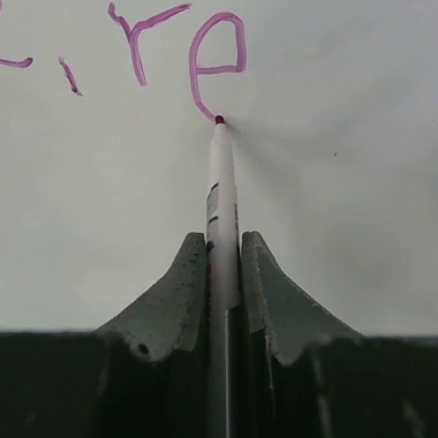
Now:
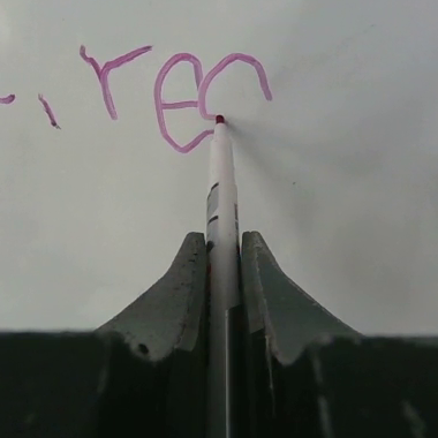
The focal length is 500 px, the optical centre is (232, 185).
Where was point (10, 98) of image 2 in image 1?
[27, 62]
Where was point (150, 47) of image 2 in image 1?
[188, 6]
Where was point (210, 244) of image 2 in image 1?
on the gripper
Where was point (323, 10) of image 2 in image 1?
out of view
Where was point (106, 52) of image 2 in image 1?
[138, 11]
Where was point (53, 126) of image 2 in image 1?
[74, 92]
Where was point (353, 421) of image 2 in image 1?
on the gripper
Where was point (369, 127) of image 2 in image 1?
[422, 94]
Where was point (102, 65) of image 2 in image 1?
[132, 25]
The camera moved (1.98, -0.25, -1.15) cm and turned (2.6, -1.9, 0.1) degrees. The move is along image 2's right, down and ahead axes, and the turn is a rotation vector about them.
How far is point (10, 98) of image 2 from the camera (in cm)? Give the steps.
In image 1: (27, 62)
Lens distortion: small
Without the rotation = (27, 62) rotated by (-2.6, 1.9, -0.1) degrees = (48, 88)
Parallax in x = 48 - 10 = 38 px
Pixels from centre = 48 - 232 = -184 px
Depth = (focal length · move right - pixels from centre · move ahead) / parallax = (500 · 1.98 - (-184) · (-1.15)) / 38 = (990 - 211.6) / 38 = 778.4 / 38 = 20.5 cm
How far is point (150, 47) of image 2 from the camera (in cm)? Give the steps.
In image 1: (188, 6)
Lens distortion: small
Without the rotation = (188, 6) rotated by (-2.6, 1.9, -0.1) degrees = (205, 32)
Parallax in x = 205 - 150 = 55 px
Pixels from centre = 205 - 232 = -27 px
Depth = (focal length · move right - pixels from centre · move ahead) / parallax = (500 · 1.98 - (-27) · (-1.15)) / 55 = (990 - 31.05) / 55 = 958.95 / 55 = 17.4 cm
